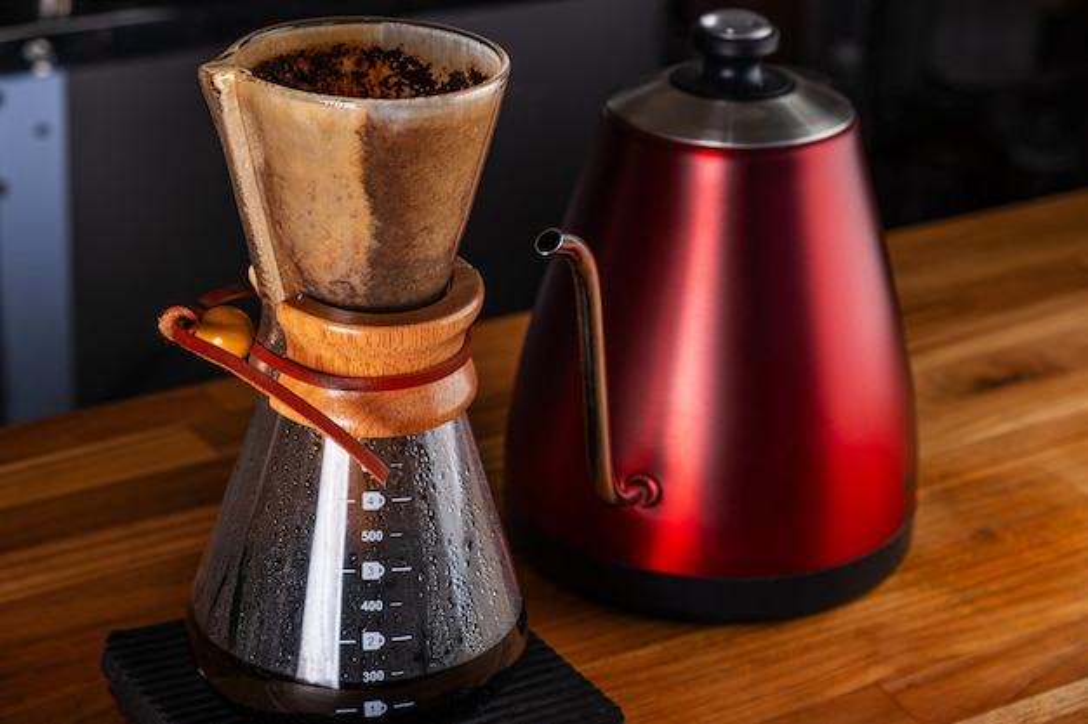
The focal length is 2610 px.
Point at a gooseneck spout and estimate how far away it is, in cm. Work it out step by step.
Position in the image: (597, 375)
Edge pixels: (565, 233), (624, 504)
Size in pixels = √((624 − 565)² + (504 − 233)²) = 277 px
Physical size ≈ 9.3 cm
Distance from the camera = focal length × physical size ÷ size in pixels = 2610 × 9.3 ÷ 277 = 87.6 cm
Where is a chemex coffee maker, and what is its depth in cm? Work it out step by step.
Position in the image: (353, 377)
Edge pixels: (353, 716), (358, 18)
Size in pixels = √((358 − 353)² + (716 − 18)²) = 698 px
Physical size ≈ 21.4 cm
Distance from the camera = focal length × physical size ÷ size in pixels = 2610 × 21.4 ÷ 698 = 80.0 cm
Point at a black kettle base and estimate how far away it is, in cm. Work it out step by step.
Position in the image: (706, 591)
Edge pixels: (529, 563), (887, 577)
Size in pixels = √((887 − 529)² + (577 − 563)²) = 358 px
Physical size ≈ 12.8 cm
Distance from the camera = focal length × physical size ÷ size in pixels = 2610 × 12.8 ÷ 358 = 93.3 cm
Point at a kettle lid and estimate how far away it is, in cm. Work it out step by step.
Position in the image: (734, 92)
Edge pixels: (610, 98), (849, 101)
Size in pixels = √((849 − 610)² + (101 − 98)²) = 239 px
Physical size ≈ 8.3 cm
Distance from the camera = focal length × physical size ÷ size in pixels = 2610 × 8.3 ÷ 239 = 90.6 cm
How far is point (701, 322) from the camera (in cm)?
89.4
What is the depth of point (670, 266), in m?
0.90
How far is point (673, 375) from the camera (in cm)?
89.8
